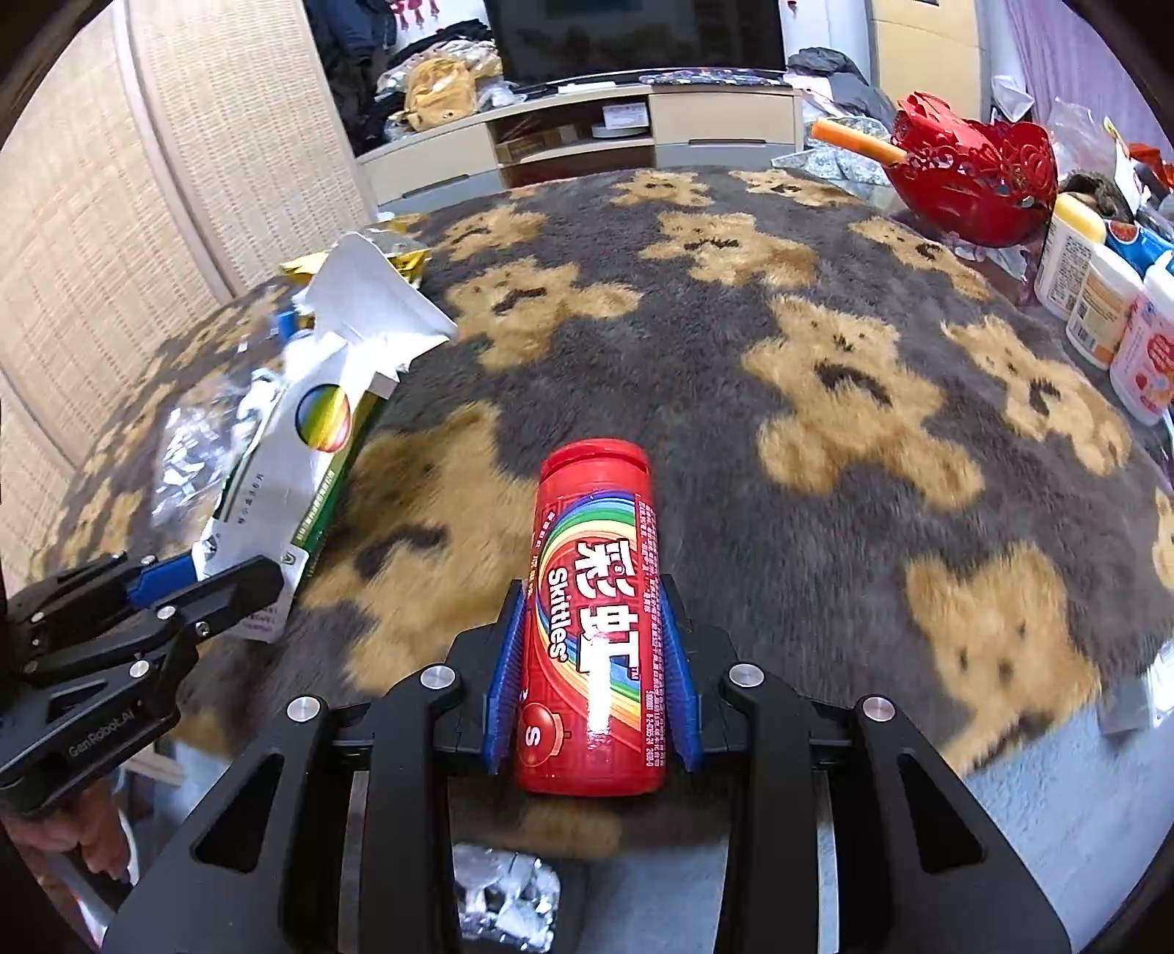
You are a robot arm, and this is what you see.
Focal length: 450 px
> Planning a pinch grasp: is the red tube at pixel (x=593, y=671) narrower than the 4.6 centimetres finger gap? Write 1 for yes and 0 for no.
1
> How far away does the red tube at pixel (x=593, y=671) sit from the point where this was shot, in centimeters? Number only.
8.8
